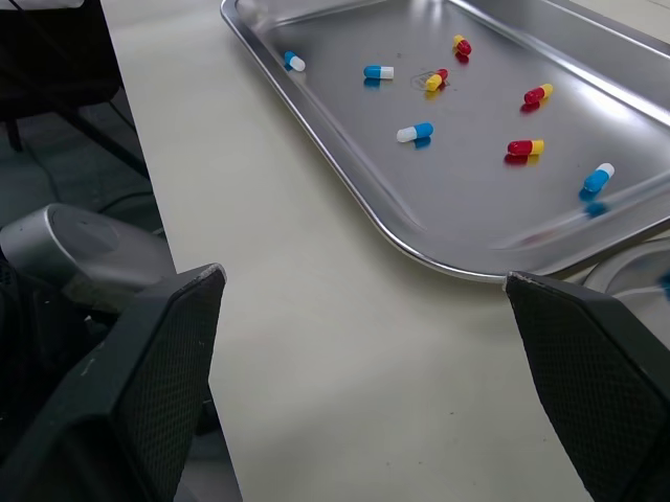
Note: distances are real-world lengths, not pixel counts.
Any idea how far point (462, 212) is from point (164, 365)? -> 15.4 centimetres
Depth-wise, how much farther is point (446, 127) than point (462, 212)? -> 4.3 centimetres
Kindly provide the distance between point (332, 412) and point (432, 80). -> 20.8 centimetres
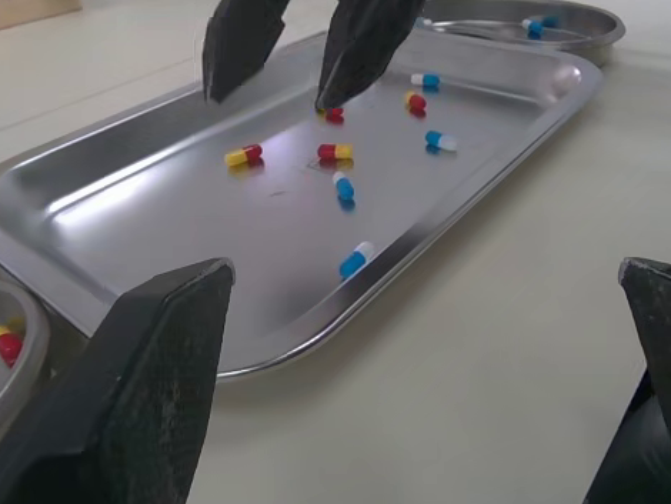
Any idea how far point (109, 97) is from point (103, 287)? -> 23.4 centimetres
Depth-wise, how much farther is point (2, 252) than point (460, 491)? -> 7.3 centimetres
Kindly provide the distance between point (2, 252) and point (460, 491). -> 18.6 centimetres
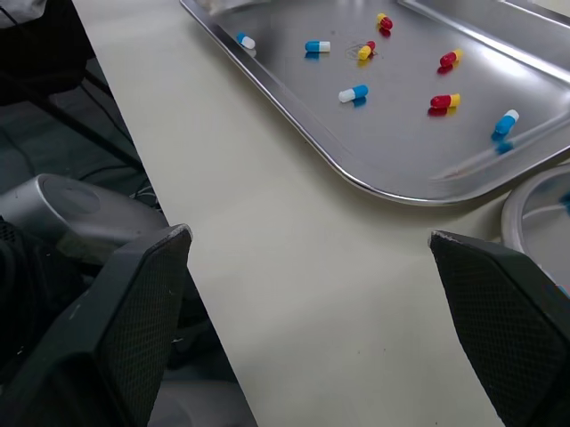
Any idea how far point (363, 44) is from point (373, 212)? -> 17.3 centimetres
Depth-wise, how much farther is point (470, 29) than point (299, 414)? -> 16.0 centimetres
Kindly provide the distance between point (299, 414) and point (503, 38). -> 29.5 centimetres
